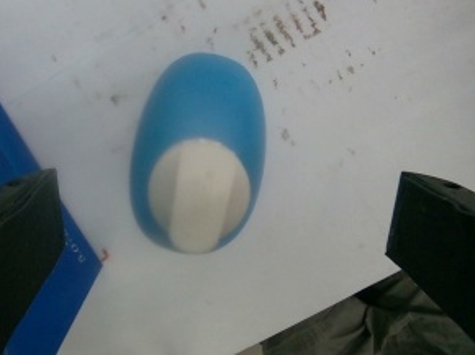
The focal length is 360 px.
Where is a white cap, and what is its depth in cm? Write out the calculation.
Pixel: (199, 179)
Edge pixels: (162, 155), (232, 229)
Size in the image = √((232 - 162)² + (229 - 155)²) = 102 px
True size ≈ 3.1 cm
Depth = focal length · true size / size in the image = 360 · 3.1 / 102 = 10.9 cm
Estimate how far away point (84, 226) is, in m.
0.309
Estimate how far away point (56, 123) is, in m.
0.294
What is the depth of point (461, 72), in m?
0.294
